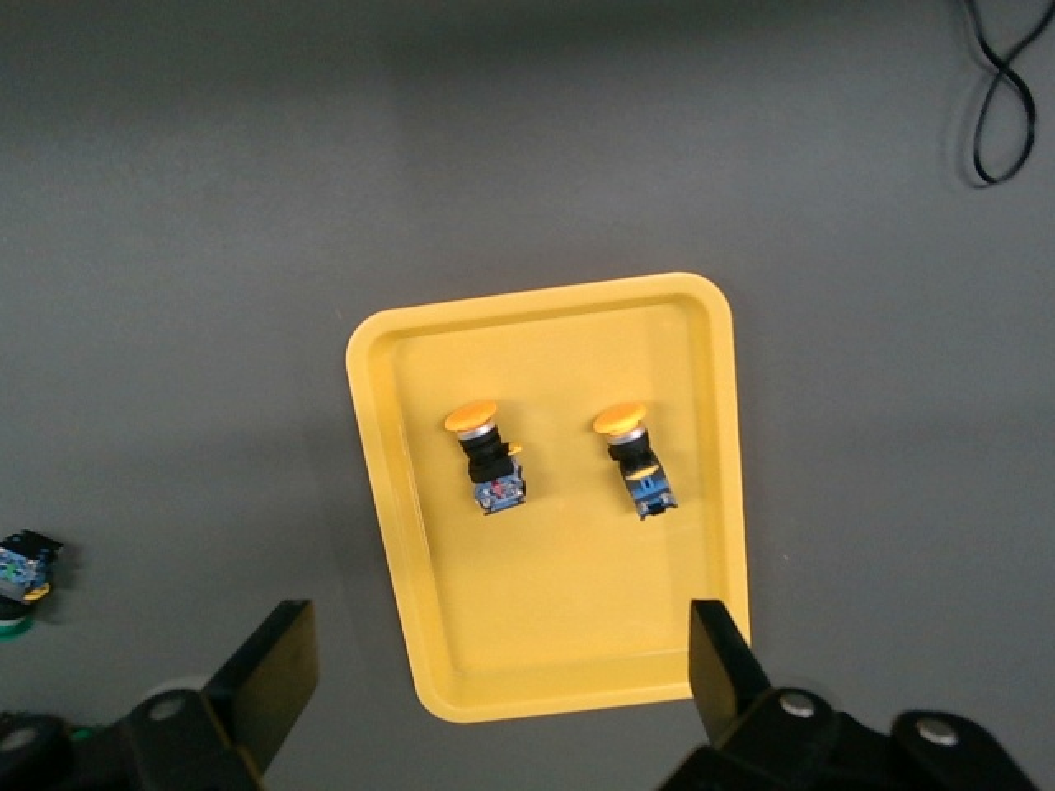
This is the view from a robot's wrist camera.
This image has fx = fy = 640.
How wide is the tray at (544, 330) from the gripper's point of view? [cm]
About 26.8 centimetres.
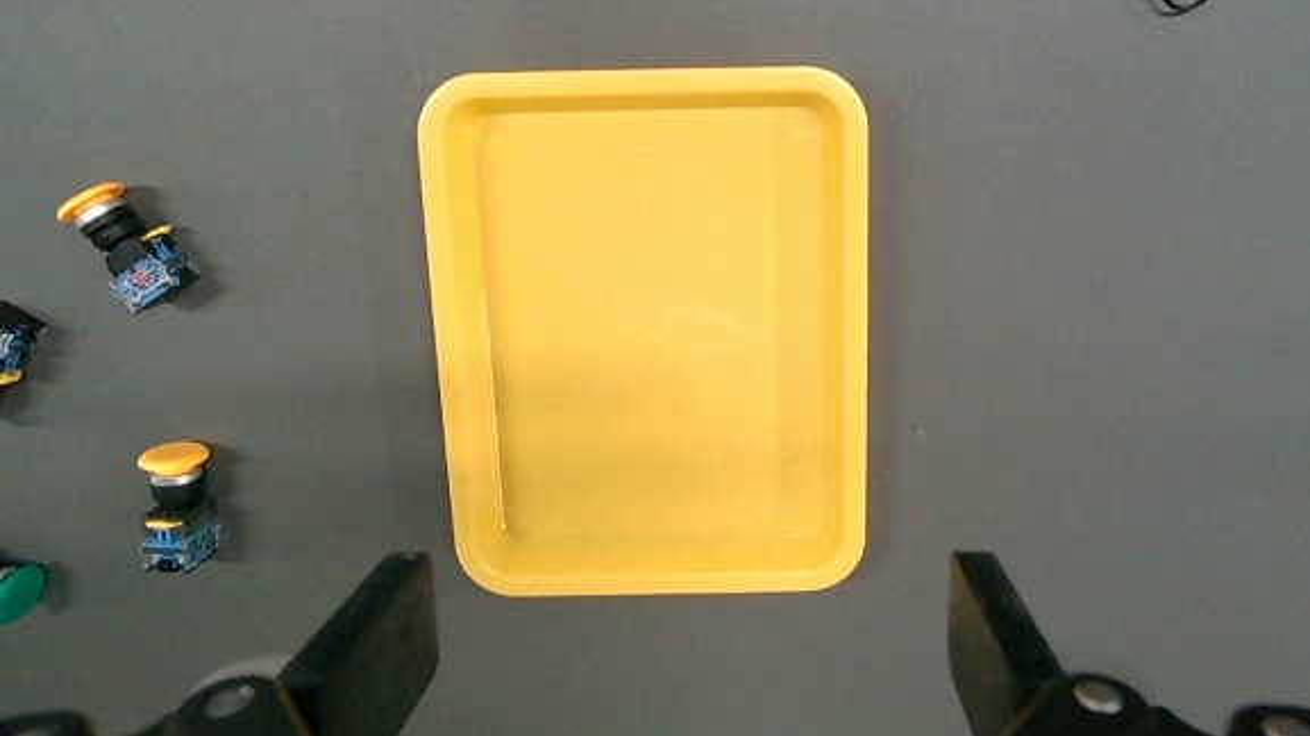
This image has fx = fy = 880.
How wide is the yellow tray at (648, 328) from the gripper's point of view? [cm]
About 26.7 centimetres.
